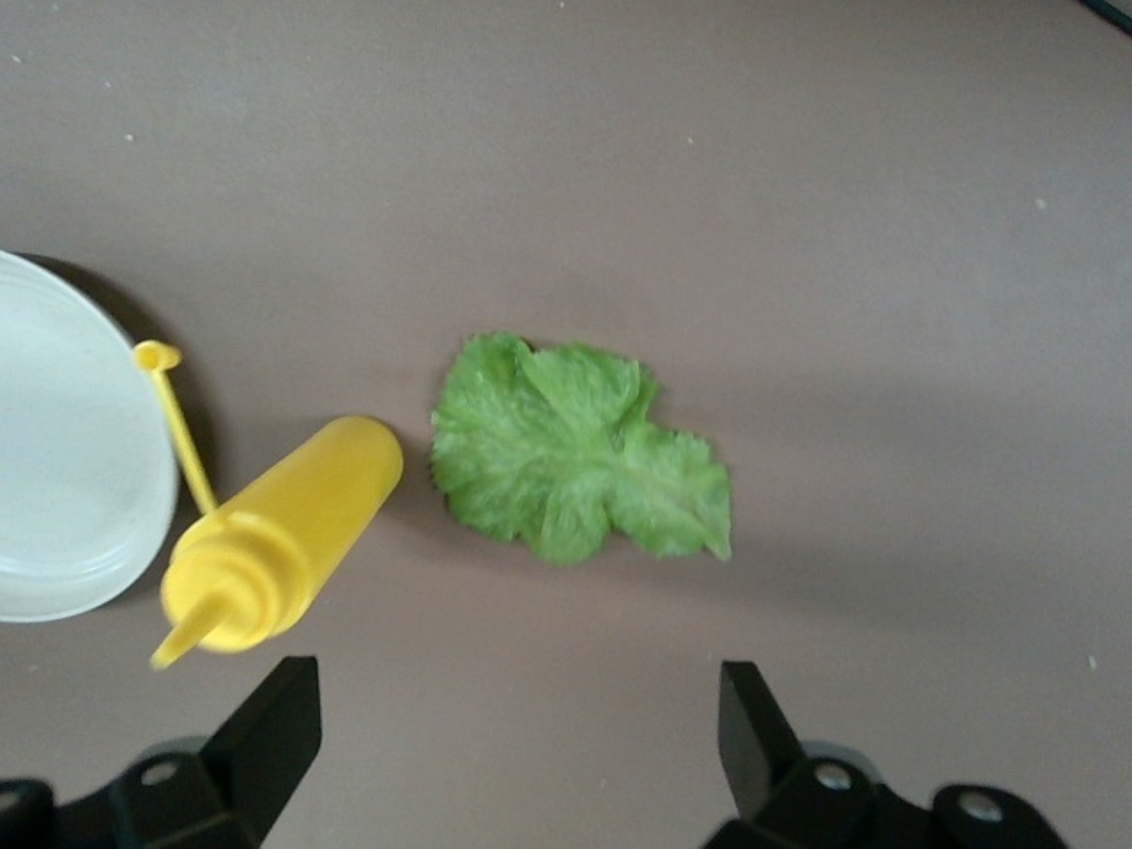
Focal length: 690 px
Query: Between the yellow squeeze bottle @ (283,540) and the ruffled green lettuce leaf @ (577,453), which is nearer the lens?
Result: Measured from the camera, the closer of the ruffled green lettuce leaf @ (577,453) and the yellow squeeze bottle @ (283,540) is the yellow squeeze bottle.
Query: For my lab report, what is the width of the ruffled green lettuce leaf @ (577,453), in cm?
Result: To fit around the ruffled green lettuce leaf @ (577,453), the fingers should spread 14.3 cm.
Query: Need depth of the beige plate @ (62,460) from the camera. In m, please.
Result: The depth of the beige plate @ (62,460) is 0.362 m.
